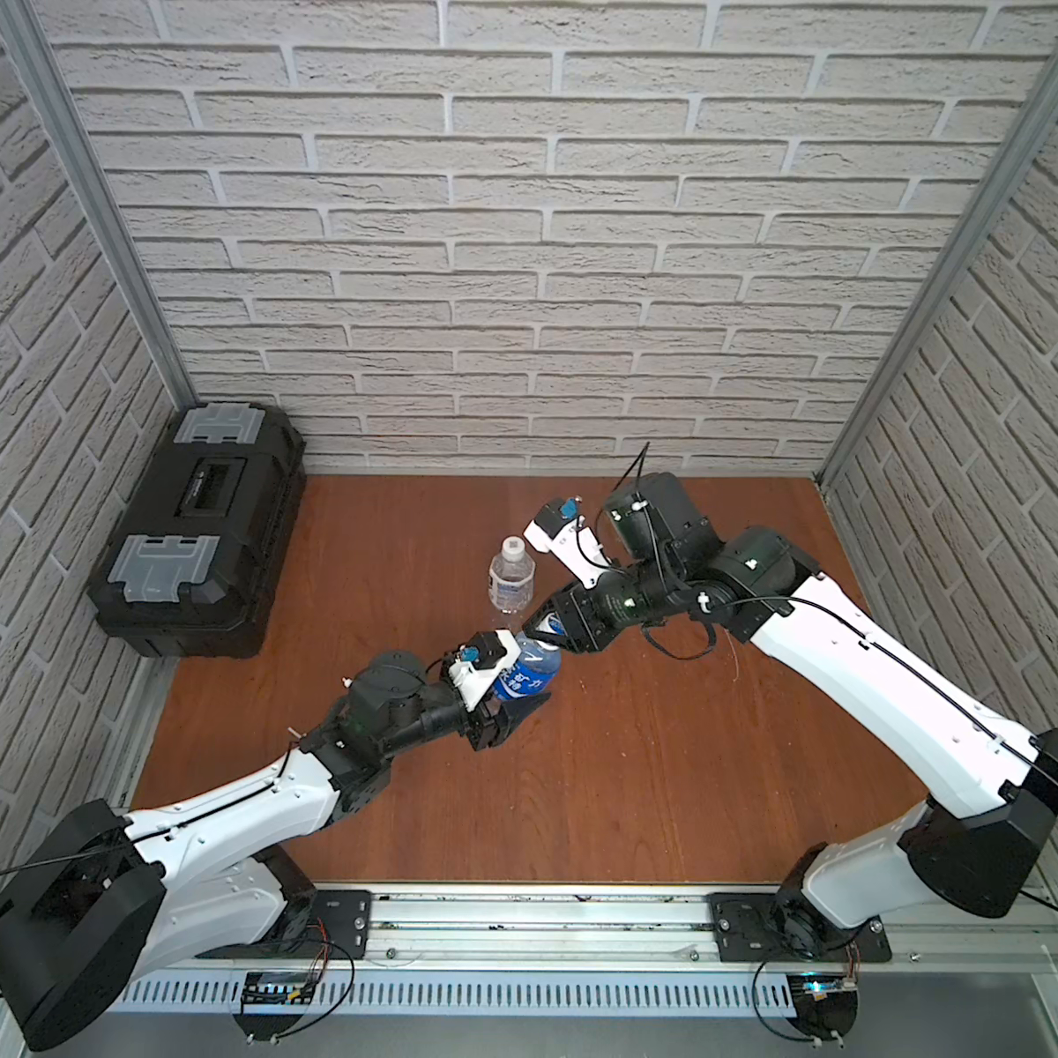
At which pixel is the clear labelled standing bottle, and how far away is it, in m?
(512, 579), 0.871 m
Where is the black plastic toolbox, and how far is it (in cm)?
(193, 564), 87.0 cm
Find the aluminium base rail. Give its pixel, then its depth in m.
(492, 949), 0.740 m
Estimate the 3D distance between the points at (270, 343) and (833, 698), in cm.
95.7
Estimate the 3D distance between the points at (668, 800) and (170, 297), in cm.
103.9
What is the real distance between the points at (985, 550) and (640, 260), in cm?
62.8
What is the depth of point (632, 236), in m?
0.915
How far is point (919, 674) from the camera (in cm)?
44.9
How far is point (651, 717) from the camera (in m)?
0.926
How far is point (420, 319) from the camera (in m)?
1.023
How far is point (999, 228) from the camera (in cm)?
85.9
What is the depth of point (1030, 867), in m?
0.395
